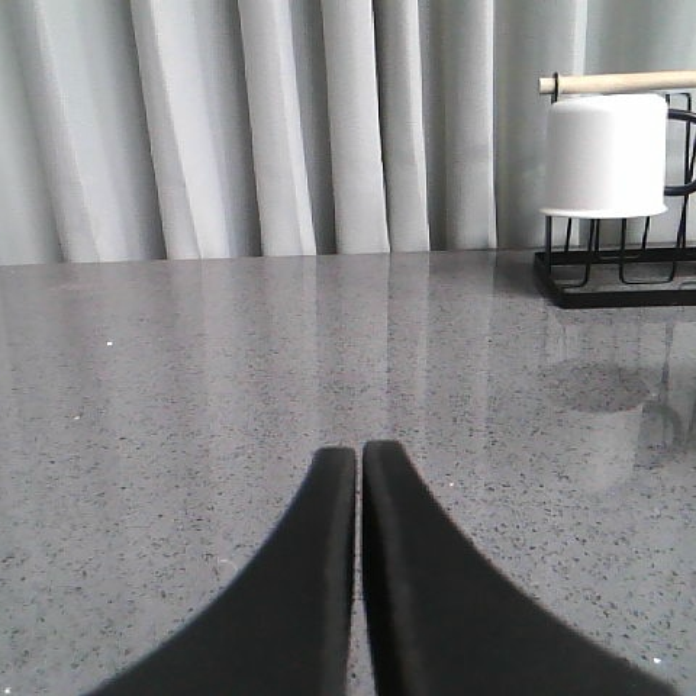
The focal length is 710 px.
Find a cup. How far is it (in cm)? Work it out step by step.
Pixel: (608, 141)
Edge pixels: (627, 94), (627, 216)
Span in the image = 216 − 94 = 122 px
True span ≈ 8.7 cm
Distance = focal length × true span / span in the image = 710 × 8.7 / 122 = 50.6 cm
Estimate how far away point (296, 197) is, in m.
0.77
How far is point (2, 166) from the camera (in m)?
0.76
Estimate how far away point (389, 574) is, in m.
0.08
